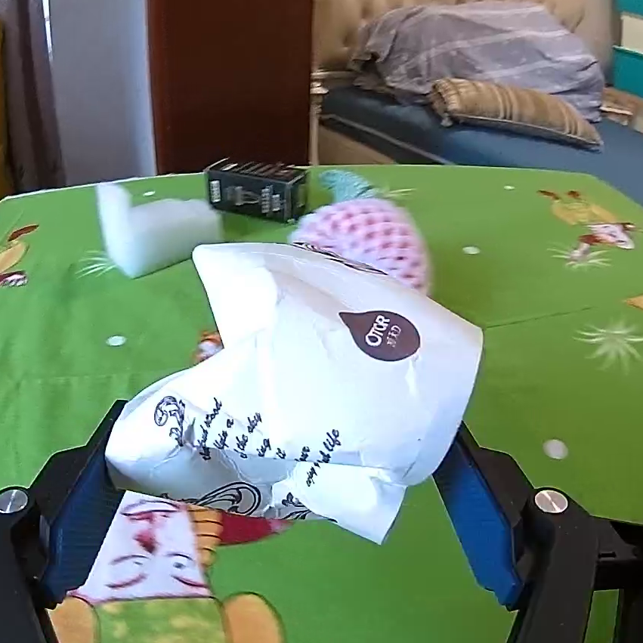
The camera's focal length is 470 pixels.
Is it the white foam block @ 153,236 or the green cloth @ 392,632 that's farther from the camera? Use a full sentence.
Of the white foam block @ 153,236 and the green cloth @ 392,632, the camera is farther from the white foam block.
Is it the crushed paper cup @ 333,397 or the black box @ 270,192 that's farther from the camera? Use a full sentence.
Of the crushed paper cup @ 333,397 and the black box @ 270,192, the camera is farther from the black box.
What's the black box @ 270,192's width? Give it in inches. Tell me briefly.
Width-wise, the black box @ 270,192 comes in at 1.9 in.
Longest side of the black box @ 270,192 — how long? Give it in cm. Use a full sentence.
The overall length of the black box @ 270,192 works out to 9.1 cm.
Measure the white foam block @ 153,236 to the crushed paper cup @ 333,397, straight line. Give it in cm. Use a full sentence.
Taking depth into account, the white foam block @ 153,236 and the crushed paper cup @ 333,397 are 27.4 cm apart.
